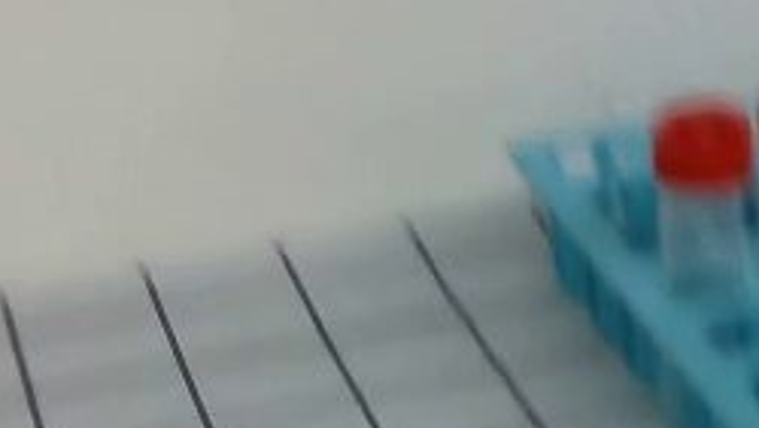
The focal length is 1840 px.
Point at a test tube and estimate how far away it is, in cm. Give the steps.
Location: (699, 147)
Edges: (702, 98), (702, 286)
Size in pixels = 286 − 98 = 188 px
True size ≈ 5.3 cm
Distance = focal length × true size / size in pixels = 1840 × 5.3 / 188 = 51.9 cm
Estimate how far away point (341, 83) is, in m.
0.625
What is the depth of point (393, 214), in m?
0.660
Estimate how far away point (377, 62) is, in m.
0.626
